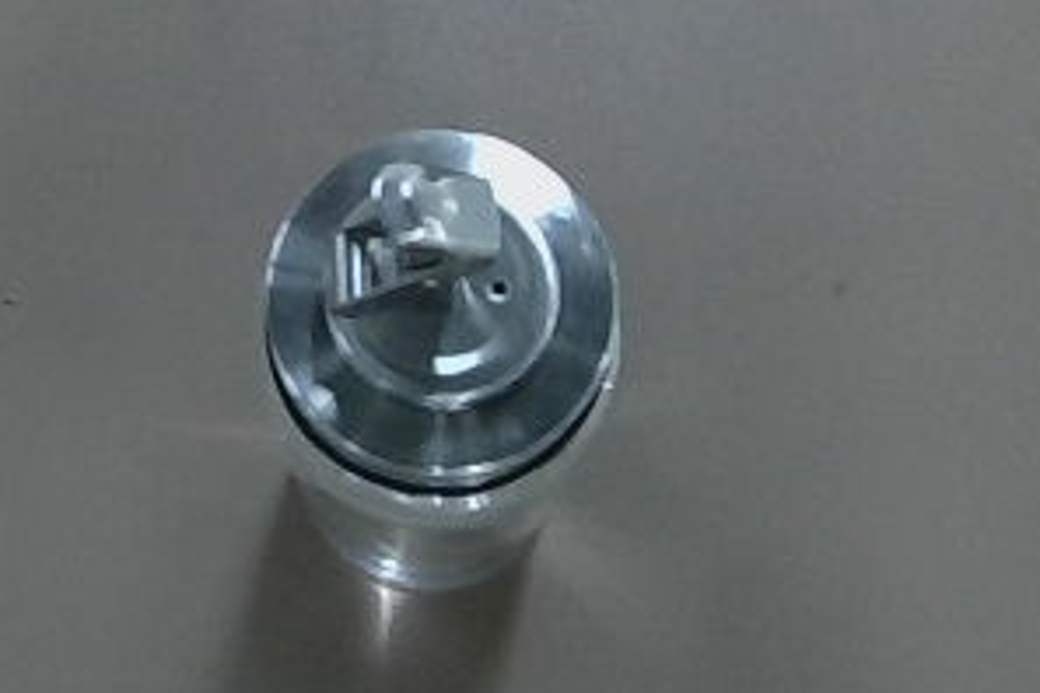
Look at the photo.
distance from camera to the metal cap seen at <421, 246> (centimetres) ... 19.1
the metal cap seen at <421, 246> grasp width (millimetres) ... 49
